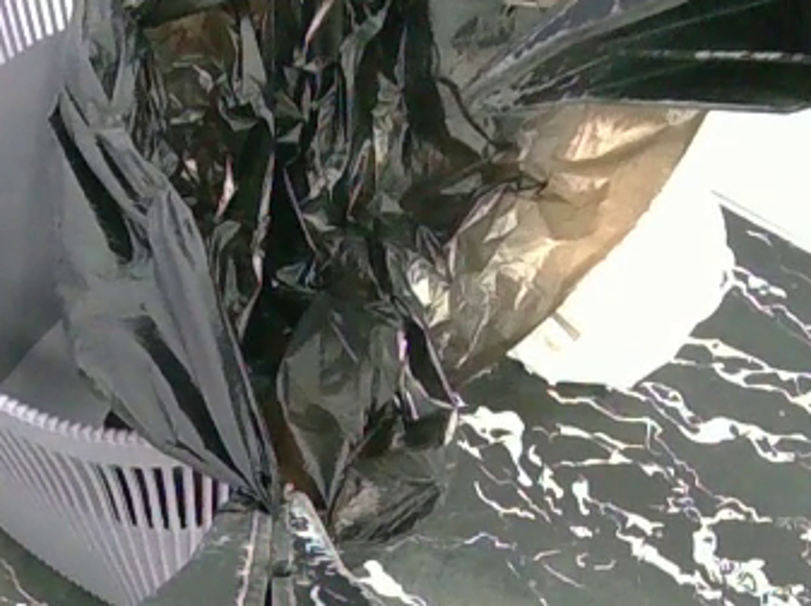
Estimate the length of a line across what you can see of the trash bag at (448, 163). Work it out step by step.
Real size: about 17.0 cm
Edge pixels: (53, 125), (664, 184)
Apparent size = sqrt((664 - 53)^2 + (184 - 125)^2) = 614 px
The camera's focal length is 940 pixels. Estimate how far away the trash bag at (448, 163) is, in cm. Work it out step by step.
Depth = focal length * real size / apparent size = 940 * 17.0 / 614 = 26.0 cm
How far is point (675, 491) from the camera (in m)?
0.572
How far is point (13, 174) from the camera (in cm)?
48.1
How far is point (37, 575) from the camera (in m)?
0.521
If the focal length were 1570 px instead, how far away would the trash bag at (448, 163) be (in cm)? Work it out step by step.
Depth = focal length * real size / apparent size = 1570 * 17.0 / 614 = 43.5 cm
